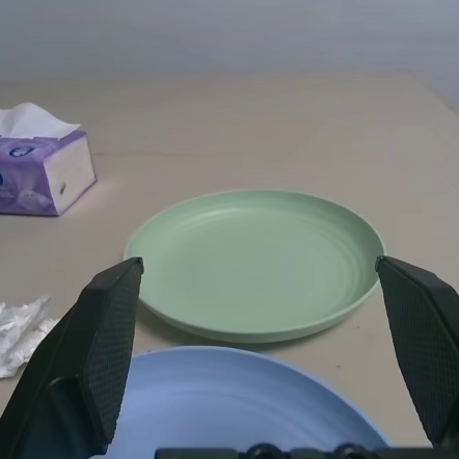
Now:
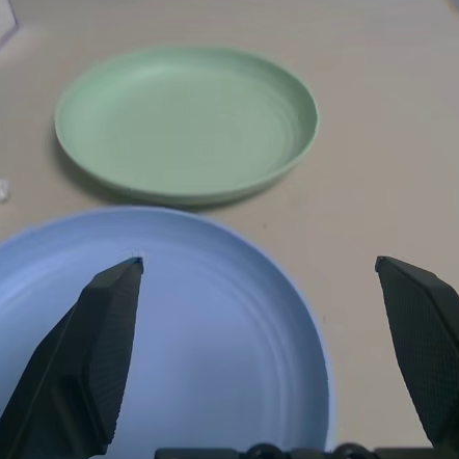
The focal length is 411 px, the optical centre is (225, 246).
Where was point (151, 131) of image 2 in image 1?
[212, 270]
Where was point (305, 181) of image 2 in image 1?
[375, 319]
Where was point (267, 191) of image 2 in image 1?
[335, 330]
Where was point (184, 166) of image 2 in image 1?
[246, 304]
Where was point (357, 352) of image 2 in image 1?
out of view
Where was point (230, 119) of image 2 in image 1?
[290, 257]
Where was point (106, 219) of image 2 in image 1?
[168, 361]
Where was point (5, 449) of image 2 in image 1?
on the gripper
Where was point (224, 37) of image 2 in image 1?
[280, 183]
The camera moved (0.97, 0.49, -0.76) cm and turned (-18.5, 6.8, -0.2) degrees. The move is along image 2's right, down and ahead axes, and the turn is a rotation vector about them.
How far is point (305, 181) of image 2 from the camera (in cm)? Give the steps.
Same point in image 1: (375, 319)
Lens distortion: small
With the camera's turn undone = (375, 319) rotated by (18.5, -6.8, 0.2) degrees = (321, 185)
Disparity in x = 321 - 305 = 16 px
Pixels from centre = 321 - 225 = 96 px
Depth = (focal length * move right - pixels from centre * move ahead) / disparity = (411 * 0.97 - 96 * (-0.76)) / 16 = (398.67 - (-72.96)) / 16 = 471.63 / 16 = 29.5 cm
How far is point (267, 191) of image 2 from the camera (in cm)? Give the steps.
Same point in image 1: (335, 330)
Lens distortion: small
With the camera's turn undone = (335, 330) rotated by (18.5, -6.8, 0.2) degrees = (283, 196)
Disparity in x = 283 - 267 = 16 px
Pixels from centre = 283 - 225 = 58 px
Depth = (focal length * move right - pixels from centre * move ahead) / disparity = (411 * 0.97 - 58 * (-0.76)) / 16 = (398.67 - (-44.08)) / 16 = 442.75 / 16 = 27.7 cm
